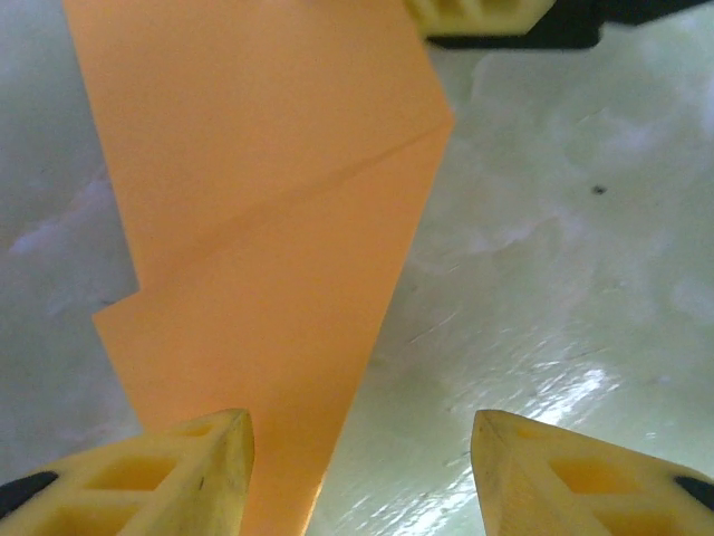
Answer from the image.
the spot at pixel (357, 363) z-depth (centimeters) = 13
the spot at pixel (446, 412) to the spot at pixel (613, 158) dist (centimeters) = 10
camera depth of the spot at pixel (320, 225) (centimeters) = 13
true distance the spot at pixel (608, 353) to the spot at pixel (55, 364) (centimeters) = 17
